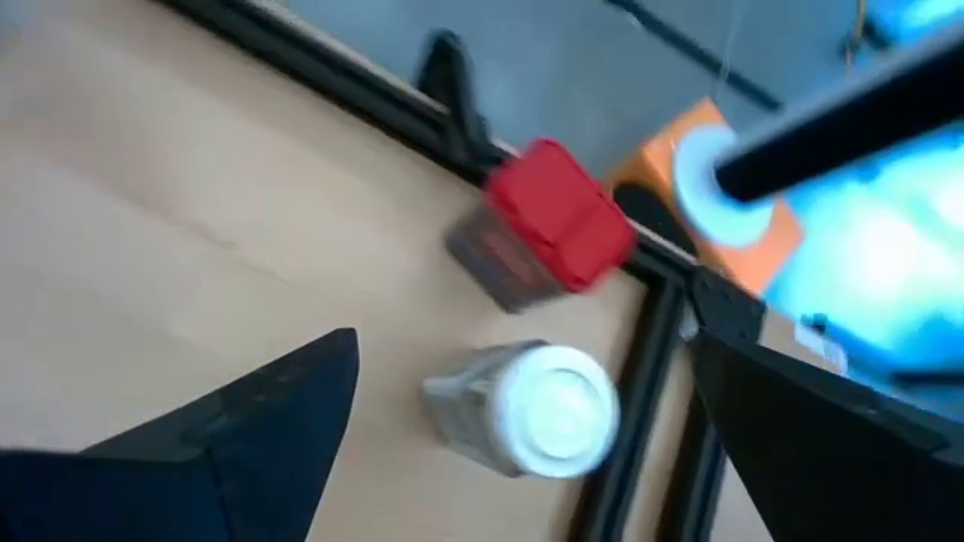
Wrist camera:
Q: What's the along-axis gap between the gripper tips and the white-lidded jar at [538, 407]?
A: Still 4.7 centimetres.
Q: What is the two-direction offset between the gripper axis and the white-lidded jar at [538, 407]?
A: The gripper should go 1.0 centimetres right and 4.8 centimetres down.
